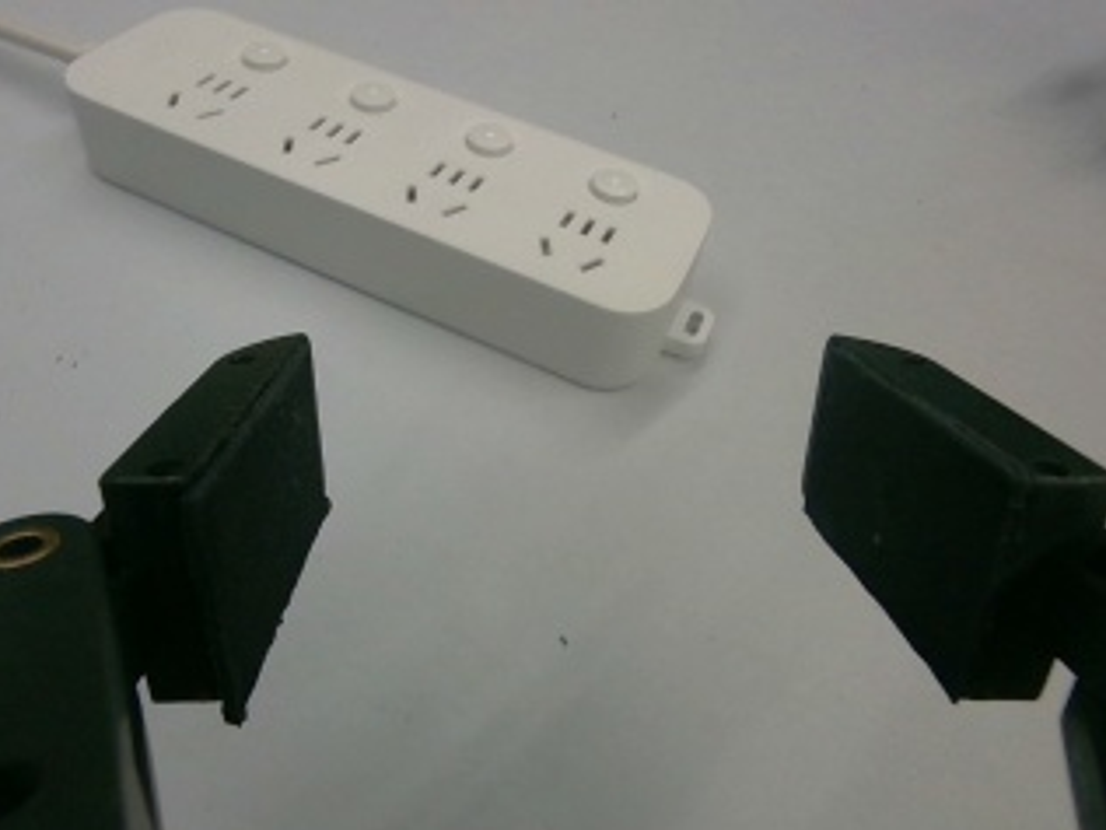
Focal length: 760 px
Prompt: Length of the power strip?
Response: Somewhere around 8.4 inches.

